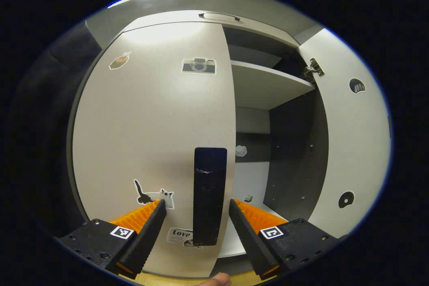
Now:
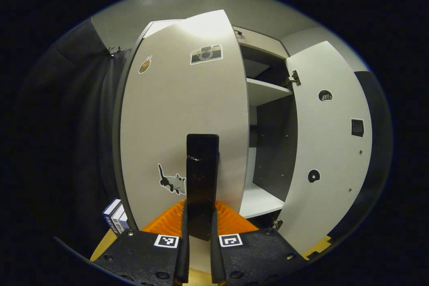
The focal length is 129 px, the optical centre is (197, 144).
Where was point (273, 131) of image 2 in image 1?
[289, 140]
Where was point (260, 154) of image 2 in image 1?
[274, 170]
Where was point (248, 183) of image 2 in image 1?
[257, 204]
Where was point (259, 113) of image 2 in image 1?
[273, 118]
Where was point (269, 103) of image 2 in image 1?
[284, 105]
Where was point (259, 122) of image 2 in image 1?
[273, 129]
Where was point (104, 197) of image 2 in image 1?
hidden
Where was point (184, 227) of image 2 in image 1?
on the gripper
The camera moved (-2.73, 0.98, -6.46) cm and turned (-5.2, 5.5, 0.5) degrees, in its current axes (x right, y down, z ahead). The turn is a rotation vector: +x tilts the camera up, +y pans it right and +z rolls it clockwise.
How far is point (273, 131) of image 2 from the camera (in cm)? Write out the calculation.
Same point in image 1: (289, 140)
Lens distortion: too large to triangulate
Depth by eye ≈ 40.9 cm
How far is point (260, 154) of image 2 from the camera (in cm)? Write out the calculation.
Same point in image 1: (274, 170)
Lens distortion: too large to triangulate
Depth by eye ≈ 50.0 cm
